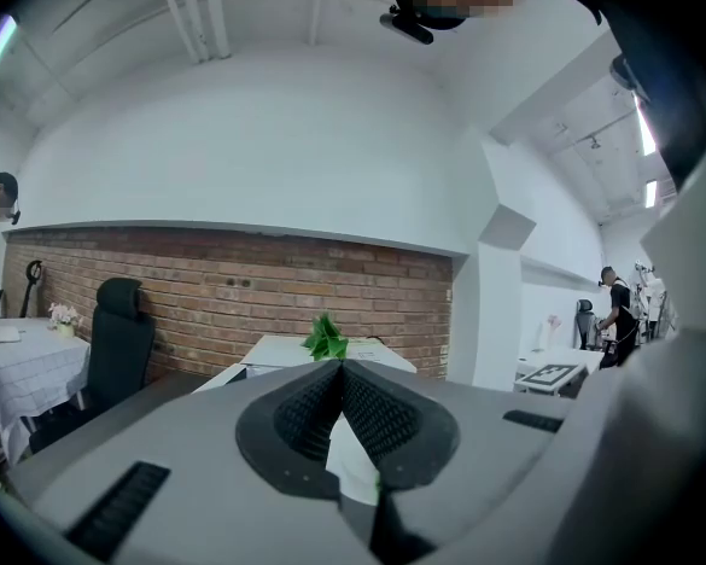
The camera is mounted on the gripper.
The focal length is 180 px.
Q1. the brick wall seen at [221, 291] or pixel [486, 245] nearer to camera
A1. brick wall seen at [221, 291]

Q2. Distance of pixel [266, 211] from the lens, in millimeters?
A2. 619

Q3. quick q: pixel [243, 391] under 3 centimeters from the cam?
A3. no

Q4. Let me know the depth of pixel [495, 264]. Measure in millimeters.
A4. 830

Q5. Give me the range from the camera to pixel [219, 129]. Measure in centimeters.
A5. 57.6

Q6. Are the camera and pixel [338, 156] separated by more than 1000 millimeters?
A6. no

